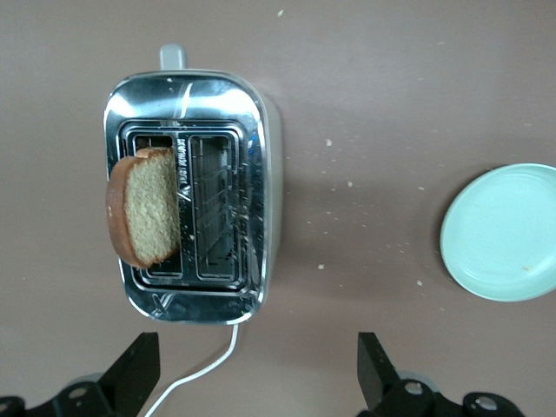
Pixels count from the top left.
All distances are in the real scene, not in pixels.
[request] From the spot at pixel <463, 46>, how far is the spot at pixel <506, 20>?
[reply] 5.5 cm
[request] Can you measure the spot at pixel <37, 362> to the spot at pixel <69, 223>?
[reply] 28.3 cm
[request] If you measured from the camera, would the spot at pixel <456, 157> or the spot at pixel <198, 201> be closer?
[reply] the spot at pixel <198, 201>
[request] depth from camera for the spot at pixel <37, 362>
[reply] 60.0 cm
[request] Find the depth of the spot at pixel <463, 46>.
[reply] 42.5 cm
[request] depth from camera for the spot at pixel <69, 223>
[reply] 52.6 cm
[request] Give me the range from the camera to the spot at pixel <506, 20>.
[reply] 41.5 cm
